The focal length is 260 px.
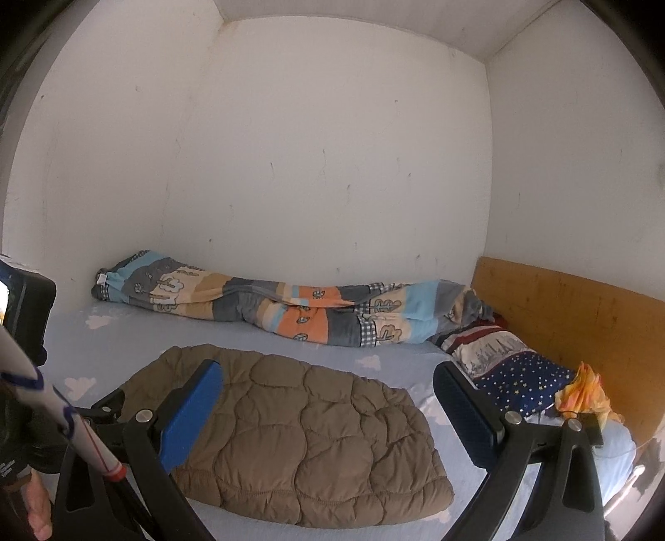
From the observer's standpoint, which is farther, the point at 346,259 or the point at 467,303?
the point at 346,259

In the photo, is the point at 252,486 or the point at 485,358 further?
the point at 485,358

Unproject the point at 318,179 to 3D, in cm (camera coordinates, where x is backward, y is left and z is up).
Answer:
(-123.3, 4.8, 55.7)

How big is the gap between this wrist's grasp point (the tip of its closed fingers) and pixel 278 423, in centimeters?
23.5

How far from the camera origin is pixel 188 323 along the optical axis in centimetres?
80.0

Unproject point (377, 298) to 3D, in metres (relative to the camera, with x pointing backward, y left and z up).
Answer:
(-1.000, -0.193, -0.043)

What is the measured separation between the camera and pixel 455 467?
0.337m

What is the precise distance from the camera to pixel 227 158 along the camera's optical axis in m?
1.188

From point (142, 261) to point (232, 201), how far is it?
56.5 centimetres

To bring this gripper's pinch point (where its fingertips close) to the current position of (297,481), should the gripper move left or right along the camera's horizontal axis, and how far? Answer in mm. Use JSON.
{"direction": "left", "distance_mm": 37}

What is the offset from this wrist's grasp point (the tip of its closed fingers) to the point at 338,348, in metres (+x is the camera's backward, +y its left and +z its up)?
(-0.715, -0.035, -0.168)

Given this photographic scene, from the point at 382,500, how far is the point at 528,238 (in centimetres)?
125.8

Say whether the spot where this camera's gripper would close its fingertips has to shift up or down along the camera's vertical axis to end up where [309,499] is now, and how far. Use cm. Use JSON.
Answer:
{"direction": "down", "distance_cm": 20.4}

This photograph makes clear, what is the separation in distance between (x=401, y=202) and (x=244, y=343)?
3.402 feet

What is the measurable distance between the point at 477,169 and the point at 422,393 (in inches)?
52.71

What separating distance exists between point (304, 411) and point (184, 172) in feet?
4.659

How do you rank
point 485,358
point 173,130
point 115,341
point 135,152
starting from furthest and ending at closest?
point 173,130, point 135,152, point 485,358, point 115,341

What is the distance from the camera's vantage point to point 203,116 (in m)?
1.114

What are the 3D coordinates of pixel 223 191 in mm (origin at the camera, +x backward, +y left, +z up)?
(-1224, 561, 517)

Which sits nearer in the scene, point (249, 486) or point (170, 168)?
point (249, 486)

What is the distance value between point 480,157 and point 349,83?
2.942ft

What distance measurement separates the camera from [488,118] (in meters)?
1.159

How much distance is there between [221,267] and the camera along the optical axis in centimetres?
130.6

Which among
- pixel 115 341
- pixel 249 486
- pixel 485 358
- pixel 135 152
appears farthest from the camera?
pixel 135 152

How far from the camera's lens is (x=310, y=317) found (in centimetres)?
88.6

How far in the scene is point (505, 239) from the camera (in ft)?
3.708

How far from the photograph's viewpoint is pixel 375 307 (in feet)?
3.249
